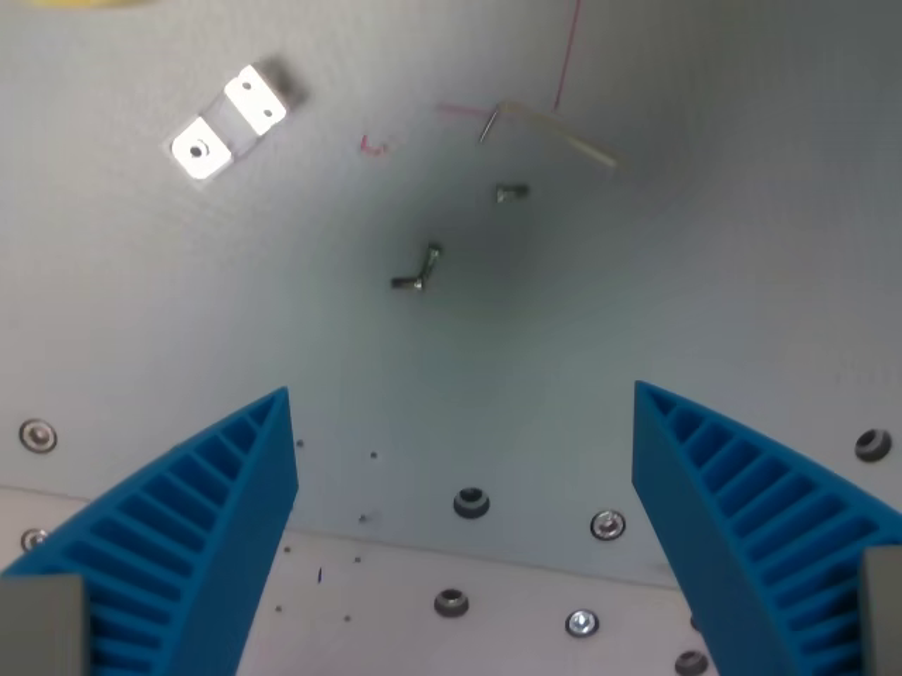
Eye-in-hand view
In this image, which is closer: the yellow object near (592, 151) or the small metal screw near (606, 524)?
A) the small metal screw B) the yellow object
B
